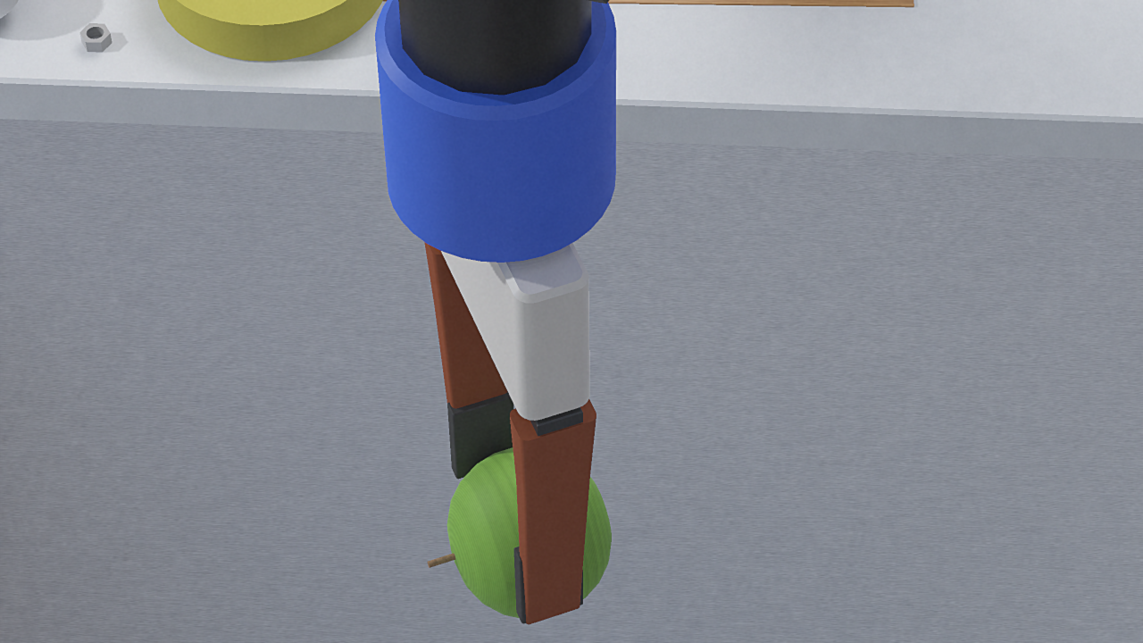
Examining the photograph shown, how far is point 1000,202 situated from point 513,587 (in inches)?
63.43

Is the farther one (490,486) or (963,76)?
(963,76)

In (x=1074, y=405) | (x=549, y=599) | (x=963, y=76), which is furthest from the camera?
(x=1074, y=405)

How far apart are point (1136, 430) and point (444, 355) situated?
148.4 centimetres

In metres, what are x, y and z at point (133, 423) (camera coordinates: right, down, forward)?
(-0.366, 0.085, 2.450)

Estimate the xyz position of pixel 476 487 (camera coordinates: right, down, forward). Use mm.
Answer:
(-34, 60, 1056)

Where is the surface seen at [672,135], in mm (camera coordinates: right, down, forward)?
(48, -89, 1397)

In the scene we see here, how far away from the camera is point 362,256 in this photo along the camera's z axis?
2.564 m

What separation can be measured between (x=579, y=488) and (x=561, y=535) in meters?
0.028

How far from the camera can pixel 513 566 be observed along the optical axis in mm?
1045

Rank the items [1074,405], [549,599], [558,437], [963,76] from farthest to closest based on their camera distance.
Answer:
1. [1074,405]
2. [963,76]
3. [549,599]
4. [558,437]

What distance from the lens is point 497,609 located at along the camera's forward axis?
3.492 feet

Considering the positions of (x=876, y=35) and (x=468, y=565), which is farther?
(x=876, y=35)

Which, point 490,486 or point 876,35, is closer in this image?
point 490,486

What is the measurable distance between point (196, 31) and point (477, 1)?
1.949ft

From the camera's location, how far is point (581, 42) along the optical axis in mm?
862

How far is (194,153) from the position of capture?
264.6 cm

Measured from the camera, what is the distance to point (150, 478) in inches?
95.01

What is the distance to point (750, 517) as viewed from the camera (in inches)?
93.74

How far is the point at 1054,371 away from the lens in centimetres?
247.4

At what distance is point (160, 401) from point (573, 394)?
61.65 inches

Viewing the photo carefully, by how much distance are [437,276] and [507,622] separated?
1337 millimetres

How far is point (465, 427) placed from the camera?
1066mm
